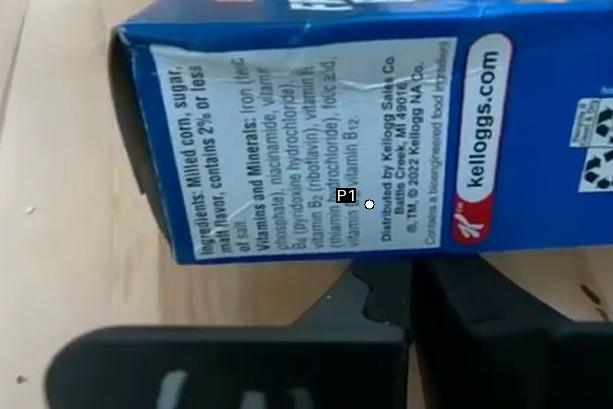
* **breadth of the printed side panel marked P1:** 4 cm
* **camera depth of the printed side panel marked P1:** 7 cm
